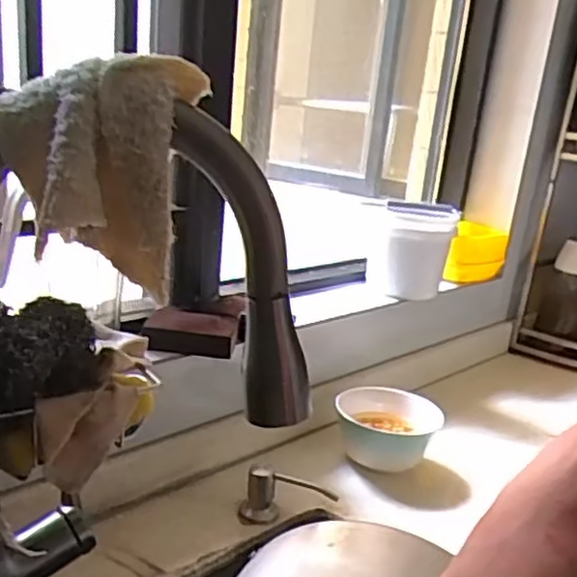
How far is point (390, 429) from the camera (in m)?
0.807
